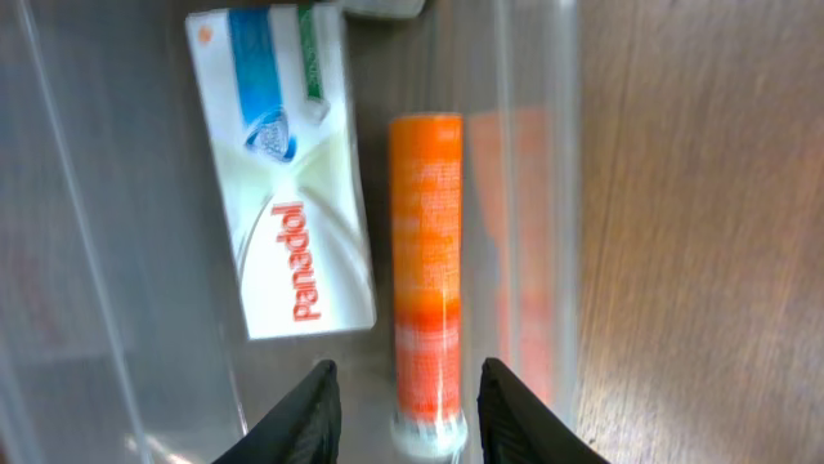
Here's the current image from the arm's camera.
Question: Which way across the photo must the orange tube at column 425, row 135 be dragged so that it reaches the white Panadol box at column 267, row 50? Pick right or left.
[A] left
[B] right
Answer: A

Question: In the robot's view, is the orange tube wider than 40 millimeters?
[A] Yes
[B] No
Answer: B

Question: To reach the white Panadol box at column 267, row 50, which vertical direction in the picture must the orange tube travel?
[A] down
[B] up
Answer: B

